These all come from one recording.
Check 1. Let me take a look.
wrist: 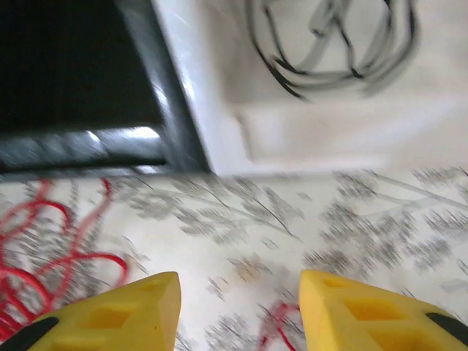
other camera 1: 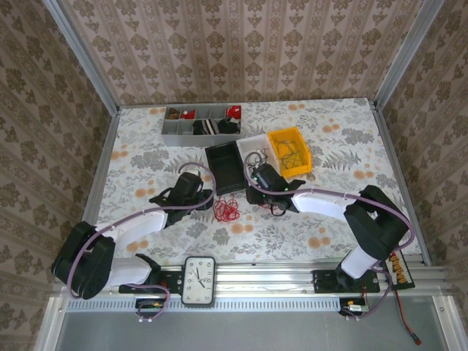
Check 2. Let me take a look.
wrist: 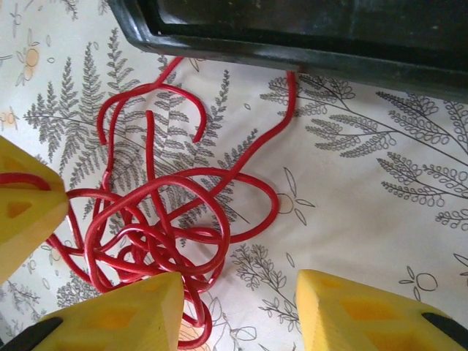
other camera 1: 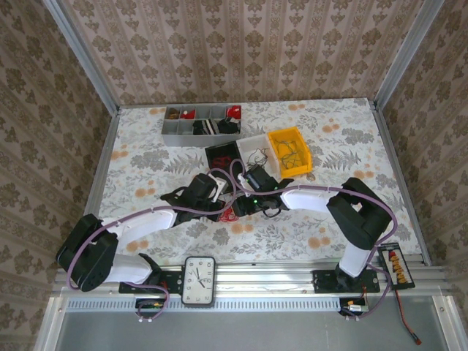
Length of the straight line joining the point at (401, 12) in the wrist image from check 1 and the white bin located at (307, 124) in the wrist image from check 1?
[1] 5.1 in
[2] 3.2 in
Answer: 2
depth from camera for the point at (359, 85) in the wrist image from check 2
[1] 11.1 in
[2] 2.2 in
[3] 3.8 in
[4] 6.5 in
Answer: 3
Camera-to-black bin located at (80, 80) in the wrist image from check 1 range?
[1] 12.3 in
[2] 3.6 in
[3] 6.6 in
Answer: 3
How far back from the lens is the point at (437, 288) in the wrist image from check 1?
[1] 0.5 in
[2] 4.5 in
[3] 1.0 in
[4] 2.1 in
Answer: 2
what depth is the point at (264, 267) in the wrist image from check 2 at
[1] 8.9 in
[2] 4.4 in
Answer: 2
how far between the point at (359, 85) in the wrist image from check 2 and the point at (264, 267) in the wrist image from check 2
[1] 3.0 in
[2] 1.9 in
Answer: 1
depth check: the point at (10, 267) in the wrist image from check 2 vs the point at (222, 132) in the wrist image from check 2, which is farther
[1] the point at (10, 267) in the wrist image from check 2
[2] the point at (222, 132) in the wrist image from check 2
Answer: 2
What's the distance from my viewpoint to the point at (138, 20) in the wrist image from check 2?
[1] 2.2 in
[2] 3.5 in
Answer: 2
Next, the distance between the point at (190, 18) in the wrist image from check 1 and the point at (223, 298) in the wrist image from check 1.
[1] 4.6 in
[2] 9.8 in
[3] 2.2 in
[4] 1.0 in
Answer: 1
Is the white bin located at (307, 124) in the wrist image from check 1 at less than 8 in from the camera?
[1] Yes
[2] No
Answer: 1
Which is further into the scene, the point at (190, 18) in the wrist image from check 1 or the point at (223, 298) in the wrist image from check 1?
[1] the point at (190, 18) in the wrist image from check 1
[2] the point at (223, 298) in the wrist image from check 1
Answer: 2
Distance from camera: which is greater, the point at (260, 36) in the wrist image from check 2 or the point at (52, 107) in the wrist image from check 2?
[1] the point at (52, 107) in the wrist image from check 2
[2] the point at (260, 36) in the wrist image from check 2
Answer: 1
